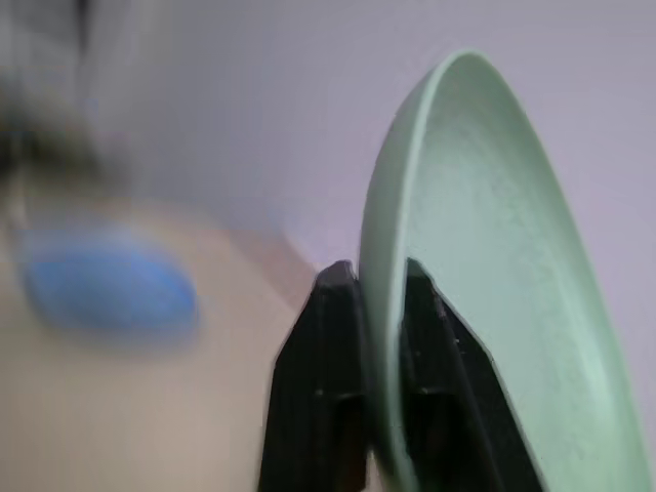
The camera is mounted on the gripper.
### Tell me if the green plate at pixel x=493, y=255 is farther away than the surface at x=394, y=136.
Yep.

### Determine whether the surface at x=593, y=330 or the surface at x=489, y=219 is closer to the camera. Reply in plain English.
The nearer one is the surface at x=489, y=219.

### Depth of the surface at x=375, y=392 from the viewer in mm? Reply in plain English.
Its depth is about 67 millimetres.

### If I'm looking through this camera, how far away is the surface at x=383, y=223 in mm? Reply in plain English.
About 74 millimetres from the camera.

### What is the depth value of the surface at x=434, y=350 in mm? Reply in plain English.
62 millimetres from the camera.

### What's the z-distance of the surface at x=585, y=344 from the camera in mm? Reply in plain English.
209 millimetres or so.

